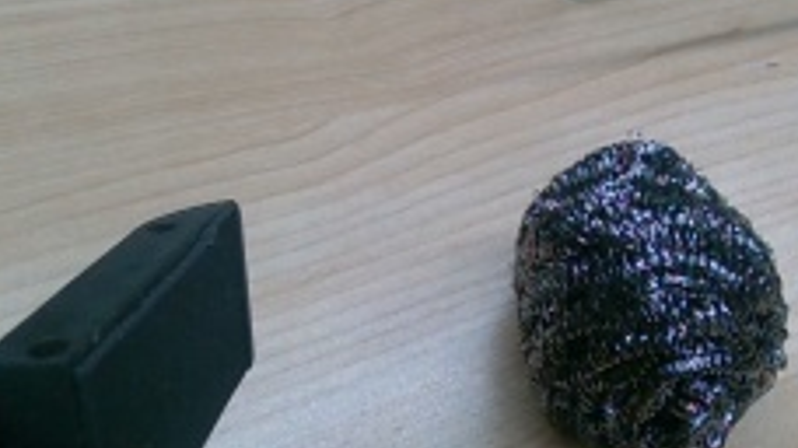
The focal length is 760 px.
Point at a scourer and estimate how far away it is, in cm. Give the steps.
Position in the image: (649, 299)
Edges: (532, 203), (743, 414)
Size in pixels = sqrt((743 - 532)^2 + (414 - 203)^2) = 298 px
True size ≈ 5.7 cm
Depth = focal length * true size / size in pixels = 760 * 5.7 / 298 = 14.5 cm
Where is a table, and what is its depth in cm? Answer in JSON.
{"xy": [89, 5], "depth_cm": 24.4}
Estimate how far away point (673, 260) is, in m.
0.14
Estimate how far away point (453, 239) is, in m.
0.20
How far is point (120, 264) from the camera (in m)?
0.08
